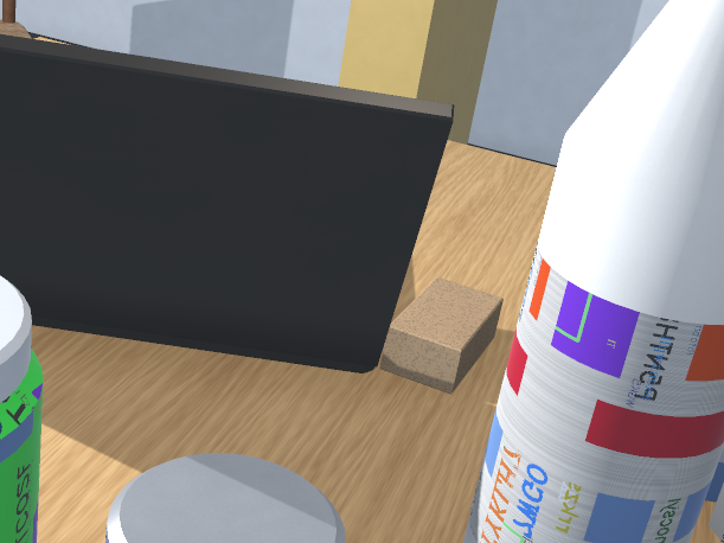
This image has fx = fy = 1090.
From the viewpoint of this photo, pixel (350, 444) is 50.2 cm away.
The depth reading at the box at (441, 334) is 55.7 cm.
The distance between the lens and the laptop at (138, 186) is 44.4 cm.
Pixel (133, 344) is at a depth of 55.1 cm.
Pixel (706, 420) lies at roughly 33.8 cm from the camera.
